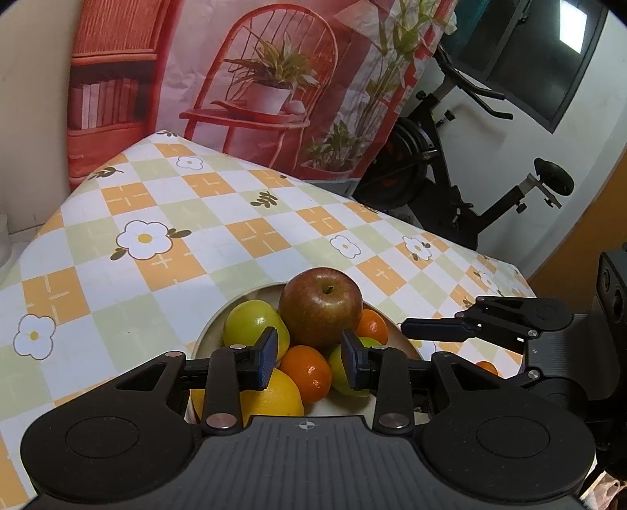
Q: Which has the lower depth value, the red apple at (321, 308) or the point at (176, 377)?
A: The point at (176, 377).
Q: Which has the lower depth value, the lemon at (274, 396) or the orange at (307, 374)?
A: The lemon.
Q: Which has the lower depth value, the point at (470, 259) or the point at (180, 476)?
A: The point at (180, 476).
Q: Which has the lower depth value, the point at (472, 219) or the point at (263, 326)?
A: The point at (263, 326).
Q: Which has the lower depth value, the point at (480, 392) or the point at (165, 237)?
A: The point at (480, 392).
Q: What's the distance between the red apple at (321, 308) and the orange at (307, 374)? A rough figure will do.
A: 46 millimeters.
